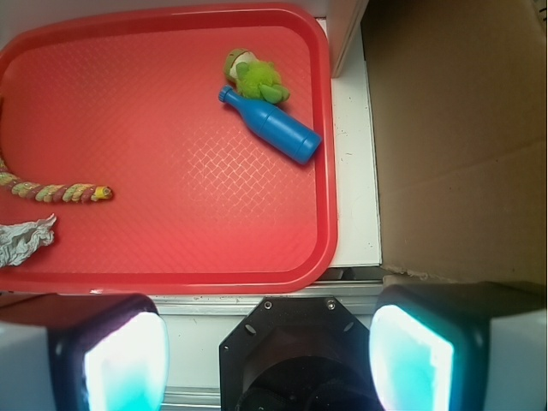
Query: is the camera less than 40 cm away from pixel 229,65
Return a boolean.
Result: true
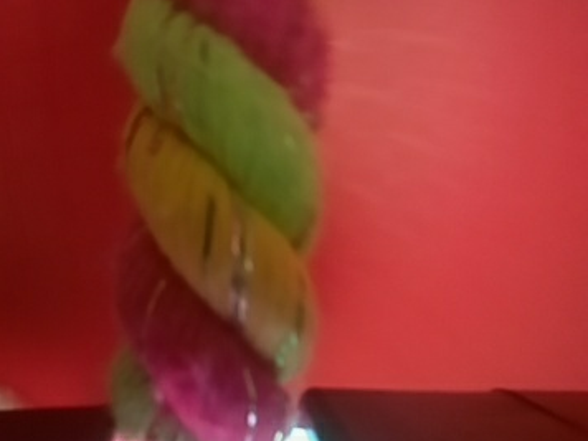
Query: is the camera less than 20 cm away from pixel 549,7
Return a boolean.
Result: true
